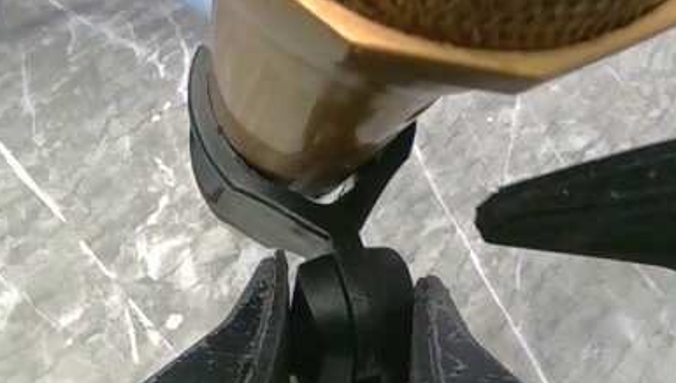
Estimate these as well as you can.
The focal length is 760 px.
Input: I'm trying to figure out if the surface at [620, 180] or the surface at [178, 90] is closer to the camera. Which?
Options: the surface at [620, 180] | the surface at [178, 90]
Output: the surface at [620, 180]
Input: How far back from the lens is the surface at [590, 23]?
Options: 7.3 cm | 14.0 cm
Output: 7.3 cm
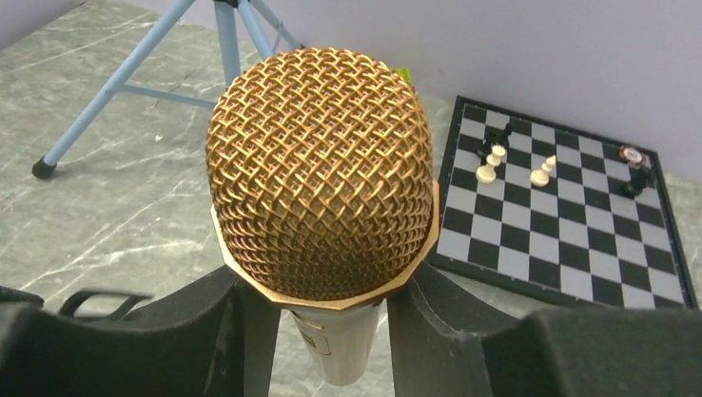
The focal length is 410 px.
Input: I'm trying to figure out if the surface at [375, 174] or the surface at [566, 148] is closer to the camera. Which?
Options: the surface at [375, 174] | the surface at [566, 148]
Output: the surface at [375, 174]
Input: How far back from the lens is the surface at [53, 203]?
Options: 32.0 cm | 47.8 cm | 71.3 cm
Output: 47.8 cm
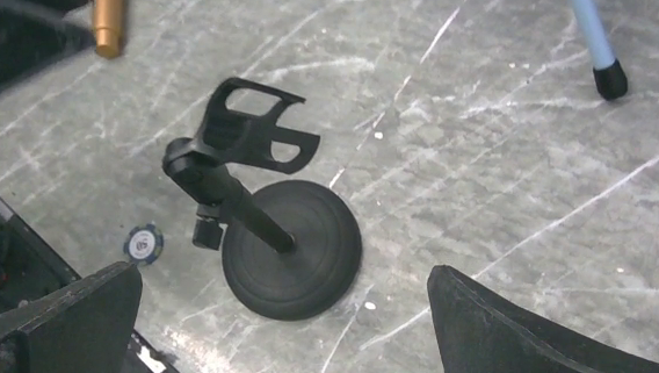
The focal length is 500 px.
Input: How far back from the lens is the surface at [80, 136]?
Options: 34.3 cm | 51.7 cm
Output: 51.7 cm
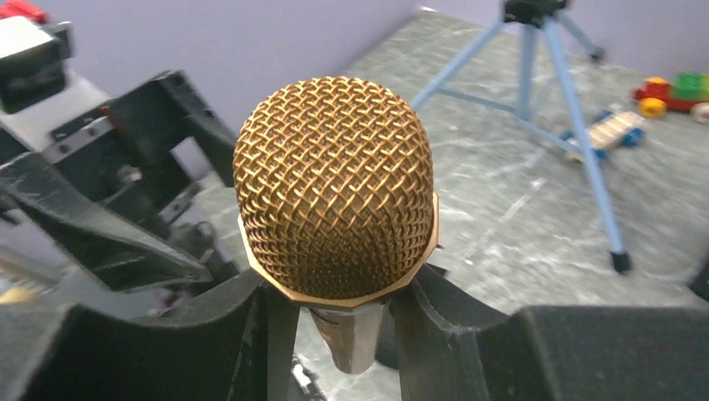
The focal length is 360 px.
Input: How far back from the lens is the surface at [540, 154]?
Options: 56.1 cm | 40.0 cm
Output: 56.1 cm
